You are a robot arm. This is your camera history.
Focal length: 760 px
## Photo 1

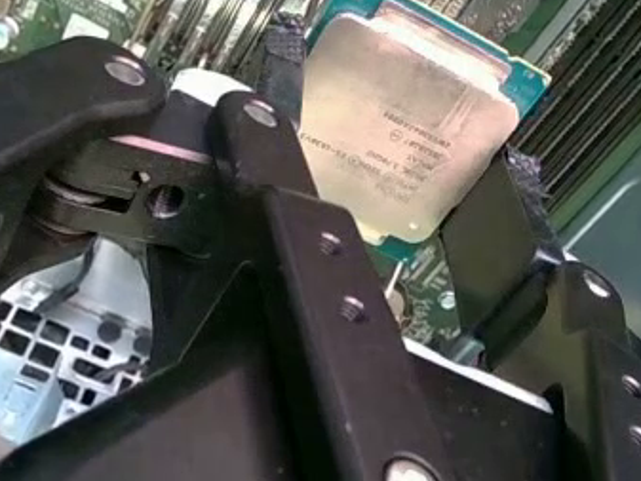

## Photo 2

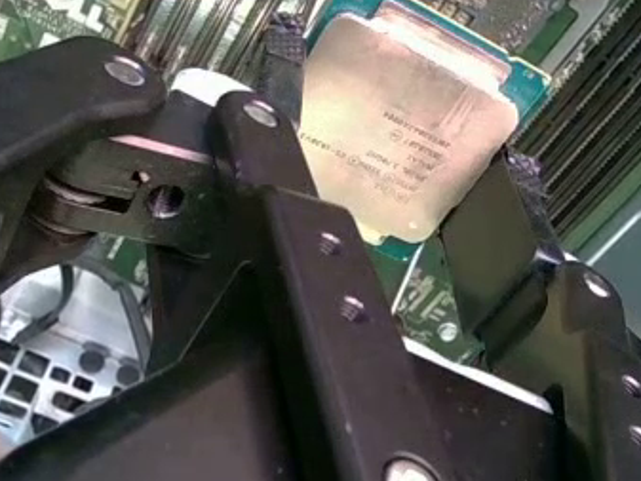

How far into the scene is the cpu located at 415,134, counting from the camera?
~144 millimetres.

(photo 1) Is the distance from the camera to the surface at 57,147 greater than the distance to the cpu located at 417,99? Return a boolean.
False

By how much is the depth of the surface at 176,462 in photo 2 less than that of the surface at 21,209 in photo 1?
30 millimetres.

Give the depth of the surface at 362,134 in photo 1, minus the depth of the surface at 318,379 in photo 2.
76 millimetres.

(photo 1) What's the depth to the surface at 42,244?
~100 millimetres.

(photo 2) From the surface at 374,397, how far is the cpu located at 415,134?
~84 millimetres.

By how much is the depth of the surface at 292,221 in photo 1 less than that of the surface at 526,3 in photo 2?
127 millimetres.

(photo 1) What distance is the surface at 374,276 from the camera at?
~85 millimetres.

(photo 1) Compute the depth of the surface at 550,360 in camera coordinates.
~106 millimetres.

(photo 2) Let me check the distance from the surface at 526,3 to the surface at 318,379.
~176 millimetres.

